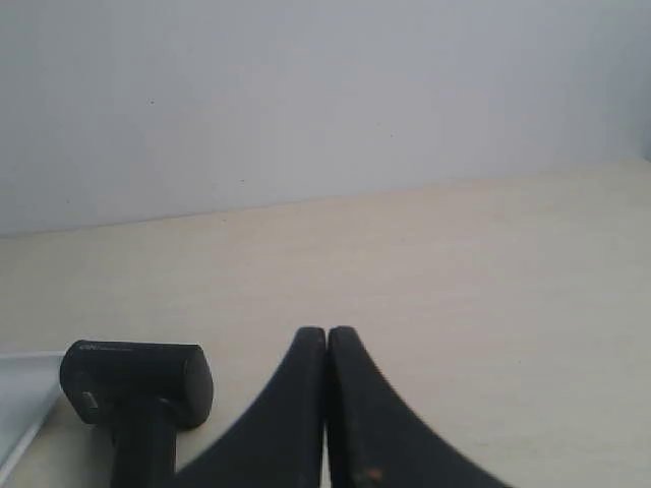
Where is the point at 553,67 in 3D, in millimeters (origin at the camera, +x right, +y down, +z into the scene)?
(277, -189, 610)

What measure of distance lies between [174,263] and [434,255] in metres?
0.30

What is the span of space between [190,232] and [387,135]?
0.950 feet

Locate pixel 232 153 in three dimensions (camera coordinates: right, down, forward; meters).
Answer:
(-0.122, -0.095, 0.667)

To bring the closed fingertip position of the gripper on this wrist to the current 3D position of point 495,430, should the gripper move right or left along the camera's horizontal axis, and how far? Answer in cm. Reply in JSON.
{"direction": "right", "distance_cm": 11.5}

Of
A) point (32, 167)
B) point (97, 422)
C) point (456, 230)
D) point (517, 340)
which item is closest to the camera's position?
point (97, 422)

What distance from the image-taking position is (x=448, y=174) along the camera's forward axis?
27.02 inches

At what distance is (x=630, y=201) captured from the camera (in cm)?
58.9

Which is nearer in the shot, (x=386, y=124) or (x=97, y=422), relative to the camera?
(x=97, y=422)

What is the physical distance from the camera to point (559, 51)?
23.62 inches

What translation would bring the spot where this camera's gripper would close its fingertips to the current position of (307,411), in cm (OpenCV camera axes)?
(-0.2, -0.2, -4.0)

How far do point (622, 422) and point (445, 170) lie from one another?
0.41 m

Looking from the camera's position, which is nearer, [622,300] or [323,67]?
[622,300]

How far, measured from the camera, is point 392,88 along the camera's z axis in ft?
2.04

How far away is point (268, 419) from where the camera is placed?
0.08 meters

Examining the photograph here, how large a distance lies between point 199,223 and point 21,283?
0.22 m

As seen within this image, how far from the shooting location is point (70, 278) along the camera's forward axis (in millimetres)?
599

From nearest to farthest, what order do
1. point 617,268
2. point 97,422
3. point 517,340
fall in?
point 97,422 < point 517,340 < point 617,268

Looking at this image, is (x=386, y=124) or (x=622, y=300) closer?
(x=622, y=300)

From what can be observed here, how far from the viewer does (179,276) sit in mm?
571

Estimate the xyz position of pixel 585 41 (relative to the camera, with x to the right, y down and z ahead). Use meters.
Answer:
(0.306, -0.215, 0.594)

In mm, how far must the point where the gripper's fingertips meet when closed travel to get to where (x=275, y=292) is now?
402

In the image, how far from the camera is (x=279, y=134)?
2.146 ft

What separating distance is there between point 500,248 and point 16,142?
612mm

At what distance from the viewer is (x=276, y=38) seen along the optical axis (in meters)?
0.59

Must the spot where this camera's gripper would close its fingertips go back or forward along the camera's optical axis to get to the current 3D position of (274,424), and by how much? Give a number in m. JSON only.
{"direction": "back", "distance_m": 0.045}

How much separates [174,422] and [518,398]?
238 millimetres
